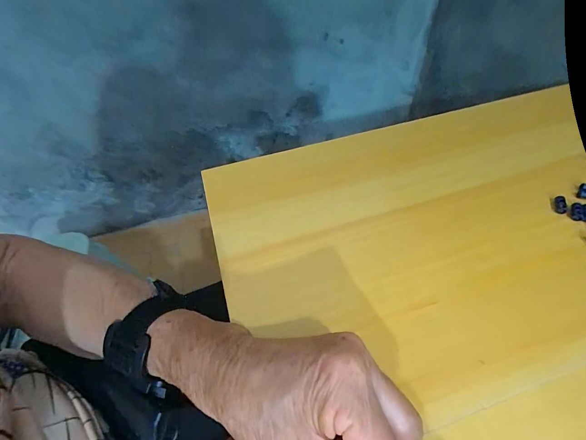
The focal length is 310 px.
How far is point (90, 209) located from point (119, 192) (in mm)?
107

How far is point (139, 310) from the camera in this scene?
0.209 m

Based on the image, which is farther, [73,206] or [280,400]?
[73,206]

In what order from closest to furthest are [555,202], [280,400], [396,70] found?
[280,400] < [555,202] < [396,70]

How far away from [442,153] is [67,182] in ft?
3.077

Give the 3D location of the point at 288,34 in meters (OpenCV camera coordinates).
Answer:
(-0.008, -0.328, 0.545)

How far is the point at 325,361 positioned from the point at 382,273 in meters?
0.122

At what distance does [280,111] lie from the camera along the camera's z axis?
34.01 inches

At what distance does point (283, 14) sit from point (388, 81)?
1.514ft

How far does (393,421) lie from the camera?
15.2 cm

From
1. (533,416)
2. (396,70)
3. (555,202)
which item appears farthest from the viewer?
(396,70)

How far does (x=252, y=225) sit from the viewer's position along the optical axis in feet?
0.984

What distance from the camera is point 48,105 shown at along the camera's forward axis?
2.389ft

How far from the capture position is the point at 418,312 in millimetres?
234

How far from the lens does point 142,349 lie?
196 mm

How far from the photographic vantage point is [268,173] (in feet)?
1.159

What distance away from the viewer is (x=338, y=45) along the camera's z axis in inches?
26.33

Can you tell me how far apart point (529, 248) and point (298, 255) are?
20.0cm

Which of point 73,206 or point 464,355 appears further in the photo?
point 73,206

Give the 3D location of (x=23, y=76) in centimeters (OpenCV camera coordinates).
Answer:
(-59.6, -31.8, 68.1)

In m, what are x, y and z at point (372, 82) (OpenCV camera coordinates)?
(0.216, -0.371, 0.834)

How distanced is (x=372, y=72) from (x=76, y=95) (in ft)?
2.398
